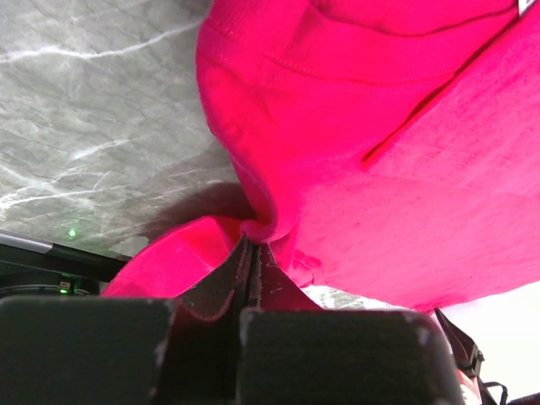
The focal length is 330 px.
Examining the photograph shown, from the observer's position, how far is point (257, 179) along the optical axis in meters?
0.149

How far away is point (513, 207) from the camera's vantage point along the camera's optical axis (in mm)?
256

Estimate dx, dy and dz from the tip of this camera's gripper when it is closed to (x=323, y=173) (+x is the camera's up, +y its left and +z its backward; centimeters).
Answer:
(3.4, -3.5, -2.5)

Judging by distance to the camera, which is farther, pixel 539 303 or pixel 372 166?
pixel 539 303

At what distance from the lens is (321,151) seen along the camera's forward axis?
156 millimetres

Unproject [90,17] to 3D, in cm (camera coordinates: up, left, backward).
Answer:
(5.5, 5.2, -9.5)

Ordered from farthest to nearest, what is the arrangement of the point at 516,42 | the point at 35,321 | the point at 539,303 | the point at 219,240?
the point at 539,303 > the point at 219,240 > the point at 516,42 > the point at 35,321

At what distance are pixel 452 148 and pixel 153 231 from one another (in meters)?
0.178

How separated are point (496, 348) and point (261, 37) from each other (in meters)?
0.887

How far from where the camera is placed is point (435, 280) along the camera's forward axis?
43.3cm

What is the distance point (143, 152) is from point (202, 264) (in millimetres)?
72

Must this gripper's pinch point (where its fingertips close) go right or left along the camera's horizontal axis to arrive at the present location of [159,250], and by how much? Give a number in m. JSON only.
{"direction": "left", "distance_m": 0.054}

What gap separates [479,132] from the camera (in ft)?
0.541

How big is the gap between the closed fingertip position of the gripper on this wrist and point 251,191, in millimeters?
26

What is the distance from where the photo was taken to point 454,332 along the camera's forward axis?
55.8 centimetres

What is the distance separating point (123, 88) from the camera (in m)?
0.117

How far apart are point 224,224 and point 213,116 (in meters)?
0.077

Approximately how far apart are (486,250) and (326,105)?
1.021 feet

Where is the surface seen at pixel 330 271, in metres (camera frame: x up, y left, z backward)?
(-0.064, -0.059, -0.319)

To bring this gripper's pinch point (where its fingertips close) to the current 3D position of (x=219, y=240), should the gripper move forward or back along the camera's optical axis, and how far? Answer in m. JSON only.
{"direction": "forward", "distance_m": 0.038}

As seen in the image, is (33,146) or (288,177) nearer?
(33,146)

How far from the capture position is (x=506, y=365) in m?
0.731

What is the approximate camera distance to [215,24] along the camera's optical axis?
100 millimetres

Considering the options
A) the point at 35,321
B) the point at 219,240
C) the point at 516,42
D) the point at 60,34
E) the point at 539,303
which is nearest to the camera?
the point at 35,321

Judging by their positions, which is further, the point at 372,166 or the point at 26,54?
the point at 372,166

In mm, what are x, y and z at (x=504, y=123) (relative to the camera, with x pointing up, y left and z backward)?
(40, -117, -162)

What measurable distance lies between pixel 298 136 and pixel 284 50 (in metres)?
0.043
